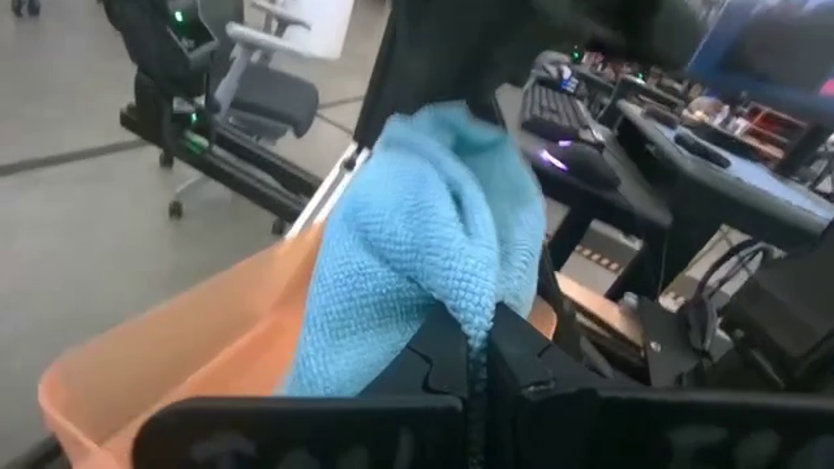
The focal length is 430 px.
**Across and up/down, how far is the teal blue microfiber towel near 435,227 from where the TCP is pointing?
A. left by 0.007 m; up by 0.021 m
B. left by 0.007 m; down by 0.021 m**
A.

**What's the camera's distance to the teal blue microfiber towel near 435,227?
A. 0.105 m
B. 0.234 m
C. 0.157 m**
A.

